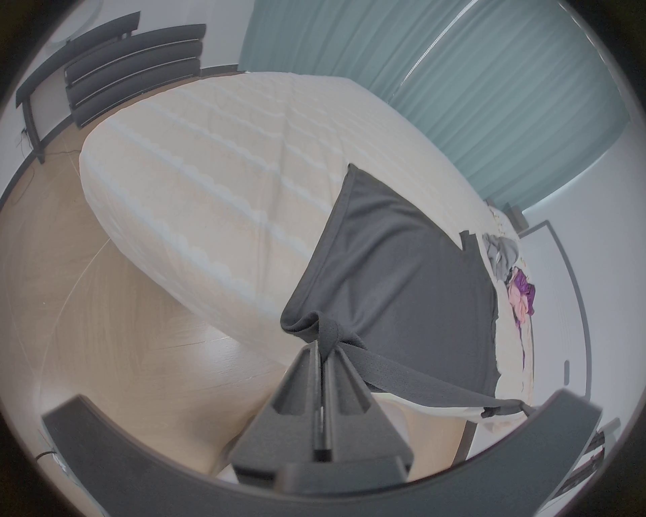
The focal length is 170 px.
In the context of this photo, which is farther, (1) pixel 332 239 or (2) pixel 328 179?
(2) pixel 328 179

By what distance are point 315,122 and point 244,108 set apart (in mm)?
162

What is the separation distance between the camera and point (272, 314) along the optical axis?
0.559 ft

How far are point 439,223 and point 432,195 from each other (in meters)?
0.120

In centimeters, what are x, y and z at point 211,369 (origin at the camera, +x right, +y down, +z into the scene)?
(-32.9, 32.9, 41.3)

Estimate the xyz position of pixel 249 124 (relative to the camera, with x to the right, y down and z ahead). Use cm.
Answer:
(-13.1, -24.1, 25.2)

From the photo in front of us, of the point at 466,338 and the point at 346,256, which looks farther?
the point at 466,338

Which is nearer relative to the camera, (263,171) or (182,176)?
(182,176)

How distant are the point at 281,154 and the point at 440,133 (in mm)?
1628

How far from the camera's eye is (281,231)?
202 millimetres

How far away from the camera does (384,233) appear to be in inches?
10.78

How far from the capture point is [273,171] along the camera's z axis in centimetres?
22.9

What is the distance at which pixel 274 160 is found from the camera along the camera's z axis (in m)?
0.237

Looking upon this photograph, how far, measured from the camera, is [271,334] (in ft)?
0.582

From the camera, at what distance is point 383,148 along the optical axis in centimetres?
44.3

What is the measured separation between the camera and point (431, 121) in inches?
41.91

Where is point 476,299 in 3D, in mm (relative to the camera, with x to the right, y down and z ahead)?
(399, 106, 355)

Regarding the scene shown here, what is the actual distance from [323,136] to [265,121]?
123mm

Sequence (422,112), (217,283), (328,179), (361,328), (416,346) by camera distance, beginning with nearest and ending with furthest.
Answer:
1. (217,283)
2. (361,328)
3. (416,346)
4. (328,179)
5. (422,112)

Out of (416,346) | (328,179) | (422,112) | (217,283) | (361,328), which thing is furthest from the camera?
(422,112)

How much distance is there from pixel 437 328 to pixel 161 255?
401 mm

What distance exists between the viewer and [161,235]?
146 millimetres

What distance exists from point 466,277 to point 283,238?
0.449 meters
